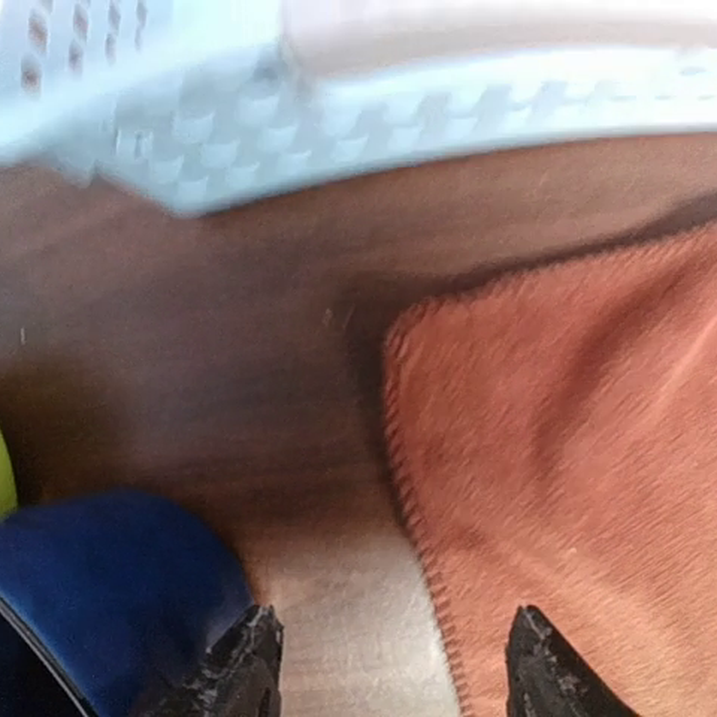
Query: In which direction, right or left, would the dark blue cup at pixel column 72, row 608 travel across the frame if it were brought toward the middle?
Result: Right.
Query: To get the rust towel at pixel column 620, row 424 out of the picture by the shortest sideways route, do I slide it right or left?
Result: Right.
